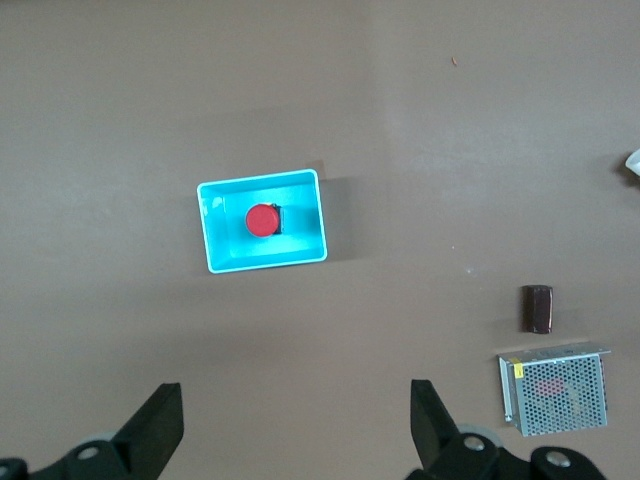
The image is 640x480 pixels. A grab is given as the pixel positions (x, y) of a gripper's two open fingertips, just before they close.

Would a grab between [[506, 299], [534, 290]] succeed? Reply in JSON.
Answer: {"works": false, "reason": "finger_hits_object"}

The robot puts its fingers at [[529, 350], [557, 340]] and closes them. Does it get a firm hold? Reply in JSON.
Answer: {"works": false, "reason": "misses"}

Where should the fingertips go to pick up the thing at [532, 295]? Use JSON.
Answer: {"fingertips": [[515, 310], [556, 303]]}

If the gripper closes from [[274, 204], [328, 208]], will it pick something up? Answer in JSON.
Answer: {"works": false, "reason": "finger_hits_object"}

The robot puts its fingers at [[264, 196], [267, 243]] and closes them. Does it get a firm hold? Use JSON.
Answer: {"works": true}

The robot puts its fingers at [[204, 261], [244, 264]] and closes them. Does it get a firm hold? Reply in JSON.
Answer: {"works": false, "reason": "off_balance"}

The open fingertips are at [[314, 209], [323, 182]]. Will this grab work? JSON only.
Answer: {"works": false, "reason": "finger_hits_object"}

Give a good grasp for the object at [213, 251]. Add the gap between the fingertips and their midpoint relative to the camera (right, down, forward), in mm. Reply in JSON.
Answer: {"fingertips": [[259, 170], [262, 192]], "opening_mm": 28, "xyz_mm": [-77, -78, 483]}

